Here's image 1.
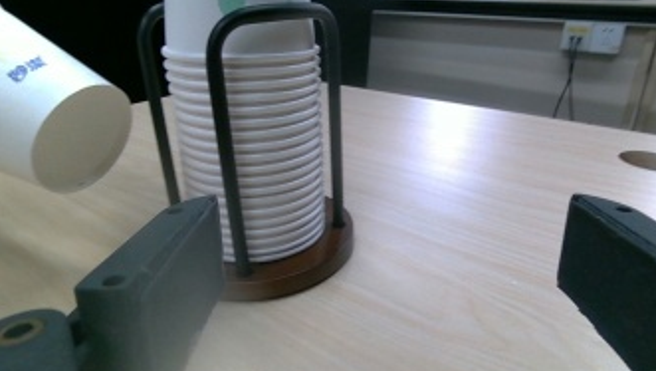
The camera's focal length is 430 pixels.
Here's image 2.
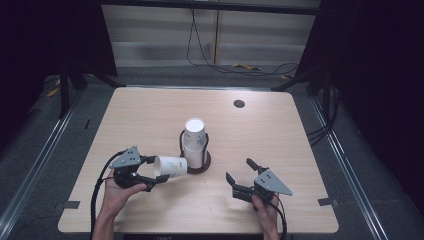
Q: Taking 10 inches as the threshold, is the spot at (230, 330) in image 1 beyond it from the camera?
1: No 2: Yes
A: 1: No
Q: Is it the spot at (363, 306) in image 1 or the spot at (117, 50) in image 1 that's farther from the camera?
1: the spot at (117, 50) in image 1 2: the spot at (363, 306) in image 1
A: 1: the spot at (117, 50) in image 1
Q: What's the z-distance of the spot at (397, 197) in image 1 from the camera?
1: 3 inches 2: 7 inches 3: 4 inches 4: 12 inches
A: 4: 12 inches
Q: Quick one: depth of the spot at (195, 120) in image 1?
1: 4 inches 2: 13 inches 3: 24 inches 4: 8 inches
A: 4: 8 inches
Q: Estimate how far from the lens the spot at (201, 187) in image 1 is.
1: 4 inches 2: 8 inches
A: 2: 8 inches
